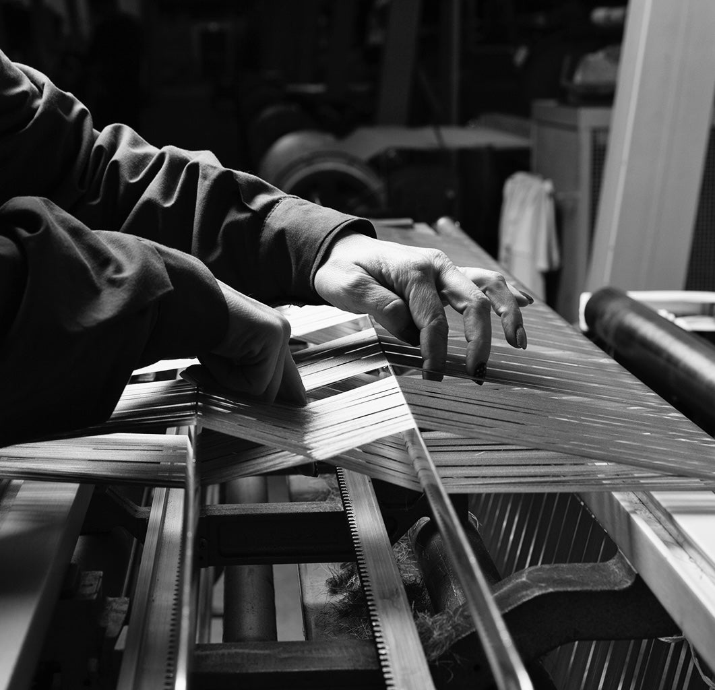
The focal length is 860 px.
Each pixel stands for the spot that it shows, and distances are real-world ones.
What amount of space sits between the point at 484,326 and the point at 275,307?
415 mm

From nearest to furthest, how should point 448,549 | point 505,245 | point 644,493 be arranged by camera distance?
point 448,549 → point 644,493 → point 505,245

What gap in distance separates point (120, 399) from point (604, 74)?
3.52 m

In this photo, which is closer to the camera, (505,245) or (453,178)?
(453,178)

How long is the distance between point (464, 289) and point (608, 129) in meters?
3.17

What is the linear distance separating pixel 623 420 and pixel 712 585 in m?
0.26

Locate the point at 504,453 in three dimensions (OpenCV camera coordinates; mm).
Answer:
(137, 101, 804)

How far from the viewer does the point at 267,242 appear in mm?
1056

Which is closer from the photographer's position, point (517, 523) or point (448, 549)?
point (448, 549)

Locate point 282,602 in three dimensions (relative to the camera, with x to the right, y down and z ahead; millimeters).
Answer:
(-221, 752, 2523)

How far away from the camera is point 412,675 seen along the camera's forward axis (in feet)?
1.98

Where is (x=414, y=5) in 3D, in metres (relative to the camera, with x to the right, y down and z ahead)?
(0.32, -1.94, 4.93)

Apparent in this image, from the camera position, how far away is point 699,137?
109 inches

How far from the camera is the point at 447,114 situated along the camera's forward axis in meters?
5.64

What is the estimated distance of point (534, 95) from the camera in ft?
17.5

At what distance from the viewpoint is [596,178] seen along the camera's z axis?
389 centimetres

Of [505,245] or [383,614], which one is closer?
[383,614]

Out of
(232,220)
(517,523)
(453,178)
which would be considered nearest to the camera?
(232,220)

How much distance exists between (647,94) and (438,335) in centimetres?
213

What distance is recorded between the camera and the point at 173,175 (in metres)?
1.12

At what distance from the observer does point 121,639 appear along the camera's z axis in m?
0.84

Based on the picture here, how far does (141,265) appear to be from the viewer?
71cm

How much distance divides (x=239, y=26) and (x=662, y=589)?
58.3 ft
